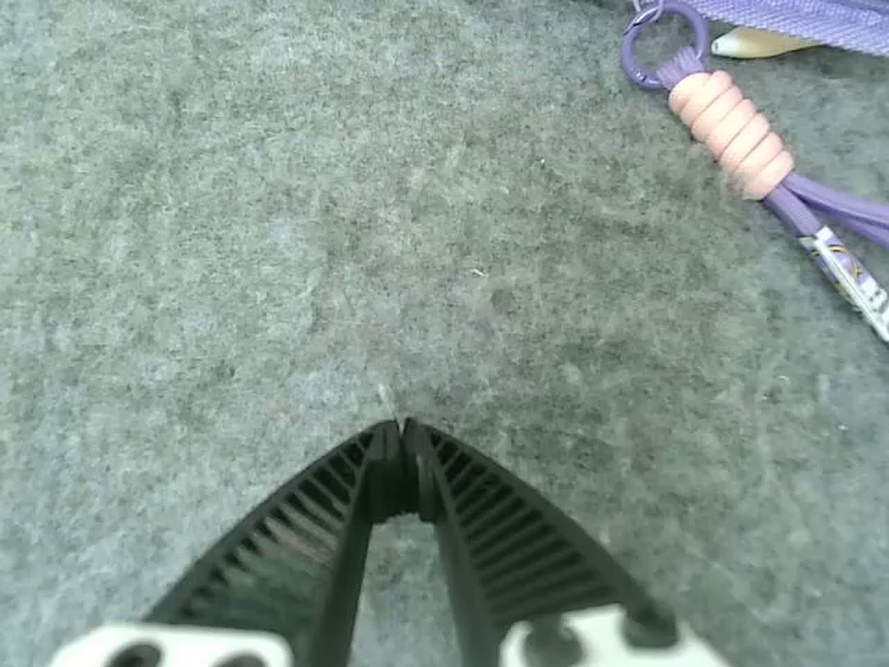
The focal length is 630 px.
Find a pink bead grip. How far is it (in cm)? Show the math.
Location: (734, 124)
Endpoints: (688, 76), (776, 186)
Span in pixels = sqrt((776 - 688)**2 + (186 - 76)**2) = 141 px
Real span ~ 3.9 cm
Depth = focal length * real span / span in pixels = 630 * 3.9 / 141 = 17.4 cm
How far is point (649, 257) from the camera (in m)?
0.17
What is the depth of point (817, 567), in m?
0.15
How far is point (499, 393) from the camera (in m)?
0.16
